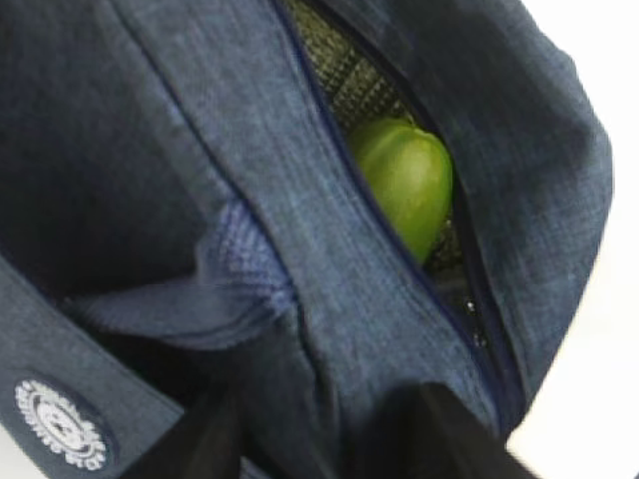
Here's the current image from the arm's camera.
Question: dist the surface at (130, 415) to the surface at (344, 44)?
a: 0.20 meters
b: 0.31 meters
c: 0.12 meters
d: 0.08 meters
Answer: c

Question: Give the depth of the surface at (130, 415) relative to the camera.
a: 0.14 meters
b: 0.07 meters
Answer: a

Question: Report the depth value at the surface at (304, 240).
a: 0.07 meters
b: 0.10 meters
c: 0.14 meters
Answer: b

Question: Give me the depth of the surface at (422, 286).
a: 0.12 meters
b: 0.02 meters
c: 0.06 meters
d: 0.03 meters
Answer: a

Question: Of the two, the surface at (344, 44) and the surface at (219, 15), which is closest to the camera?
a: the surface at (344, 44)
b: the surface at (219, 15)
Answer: b

